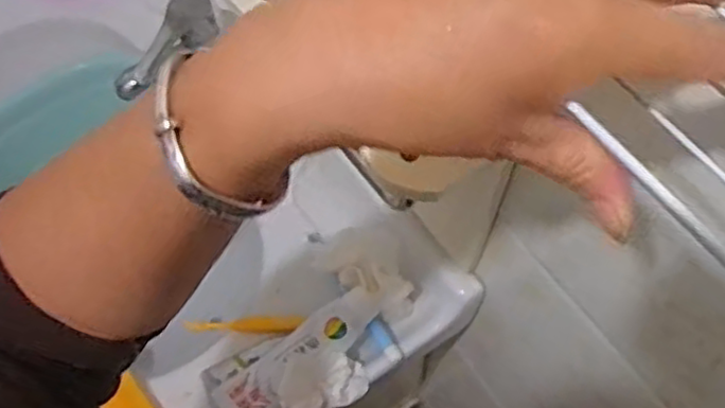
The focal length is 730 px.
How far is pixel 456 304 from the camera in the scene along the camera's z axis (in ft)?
2.258

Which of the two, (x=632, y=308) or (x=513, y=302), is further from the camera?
(x=513, y=302)

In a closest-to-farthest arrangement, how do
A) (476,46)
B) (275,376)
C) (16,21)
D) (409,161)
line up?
1. (476,46)
2. (409,161)
3. (275,376)
4. (16,21)

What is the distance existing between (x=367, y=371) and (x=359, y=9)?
0.519m

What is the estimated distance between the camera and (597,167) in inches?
9.18

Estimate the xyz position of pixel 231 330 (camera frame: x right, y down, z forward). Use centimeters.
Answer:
(-13.5, 13.0, 74.4)

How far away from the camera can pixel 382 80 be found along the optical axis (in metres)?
0.207

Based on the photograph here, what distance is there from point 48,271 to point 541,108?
0.587 ft

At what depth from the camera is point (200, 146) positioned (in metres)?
0.225

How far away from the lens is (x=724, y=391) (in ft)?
1.468

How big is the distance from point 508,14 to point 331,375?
0.507m

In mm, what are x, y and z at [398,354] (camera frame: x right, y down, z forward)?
(33, 141, 681)

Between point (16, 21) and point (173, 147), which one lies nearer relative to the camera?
point (173, 147)

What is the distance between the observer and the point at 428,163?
1.578ft

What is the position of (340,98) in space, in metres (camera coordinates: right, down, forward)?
(-0.006, -0.031, 0.211)

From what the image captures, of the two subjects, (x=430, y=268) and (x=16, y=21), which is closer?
(x=430, y=268)

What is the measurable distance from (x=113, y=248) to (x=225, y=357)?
49.0 cm

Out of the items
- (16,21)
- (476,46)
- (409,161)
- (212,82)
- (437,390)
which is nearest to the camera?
(476,46)

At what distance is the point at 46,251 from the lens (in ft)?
0.846

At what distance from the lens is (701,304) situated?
1.420ft

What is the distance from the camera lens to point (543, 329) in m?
0.664

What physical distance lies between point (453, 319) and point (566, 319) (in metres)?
0.112
